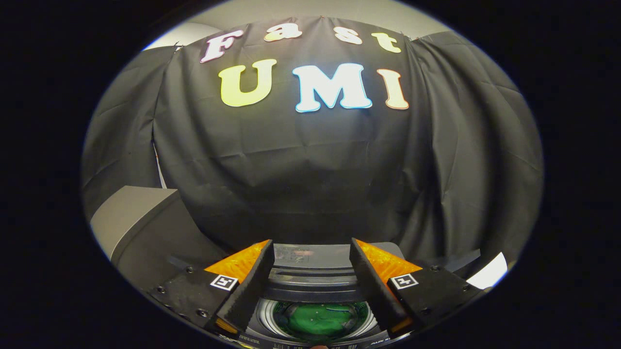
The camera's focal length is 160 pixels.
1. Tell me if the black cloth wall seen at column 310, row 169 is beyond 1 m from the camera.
No.
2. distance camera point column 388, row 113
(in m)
About 0.678 m.
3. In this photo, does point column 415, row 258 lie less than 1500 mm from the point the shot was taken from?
Yes.
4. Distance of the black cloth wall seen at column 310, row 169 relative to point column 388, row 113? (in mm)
About 527 mm.
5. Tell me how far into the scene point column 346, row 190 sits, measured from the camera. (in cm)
About 78.3 cm.
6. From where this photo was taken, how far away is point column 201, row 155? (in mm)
About 652 mm.
